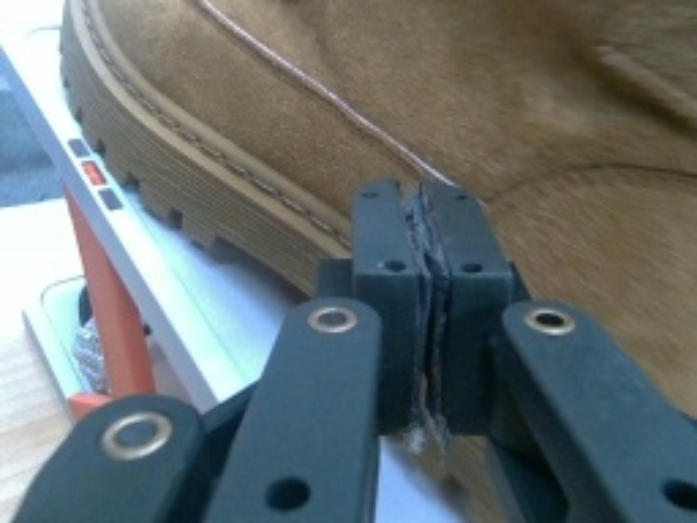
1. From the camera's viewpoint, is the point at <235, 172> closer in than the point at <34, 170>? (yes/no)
Yes
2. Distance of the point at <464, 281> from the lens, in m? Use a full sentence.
The distance between the lens and the point at <464, 281> is 0.083 m.
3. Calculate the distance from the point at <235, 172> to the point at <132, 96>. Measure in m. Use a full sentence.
Measured point to point, the point at <235, 172> and the point at <132, 96> are 0.042 m apart.
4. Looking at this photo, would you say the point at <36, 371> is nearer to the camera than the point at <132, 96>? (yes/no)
No
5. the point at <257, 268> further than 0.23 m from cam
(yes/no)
No
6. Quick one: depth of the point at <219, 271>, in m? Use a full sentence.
Along the camera's viewing axis, the point at <219, 271> is 0.175 m out.
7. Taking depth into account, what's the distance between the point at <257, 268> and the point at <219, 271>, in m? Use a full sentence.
The estimated distance from the point at <219, 271> to the point at <257, 268> is 0.012 m.
